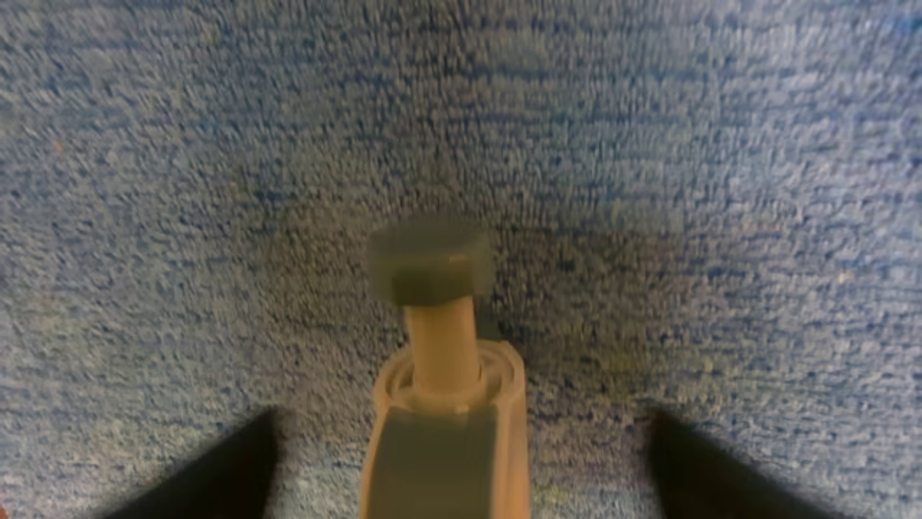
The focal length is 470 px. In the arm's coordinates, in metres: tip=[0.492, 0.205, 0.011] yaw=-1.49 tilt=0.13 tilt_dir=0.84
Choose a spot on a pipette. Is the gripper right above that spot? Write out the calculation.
Pipette: at (438, 332)
Going straight down, the gripper lands at: (463, 386)
Error right in the image: about -0.002 m
Error up in the image: about 0.024 m
Image right, in the arm's axes = (cos(yaw), sin(yaw)) = (cos(-1.49), sin(-1.49)) = (0.081, -0.997)
Image up, in the arm's axes = (-sin(yaw), cos(yaw)) = (0.997, 0.081)
Move = error right * image right + error up * image up = -0.002 * (0.081, -0.997) + 0.024 * (0.997, 0.081) = (0.024, 0.004) m
Target = tip + move = (0.492, 0.205) + (0.024, 0.004) = (0.516, 0.209) m
Length of the move = sqrt(0.024^2 + 0.004^2) = 0.024 m
Lined up (within 0.02 m)? 0.024 >= 0.02, so no
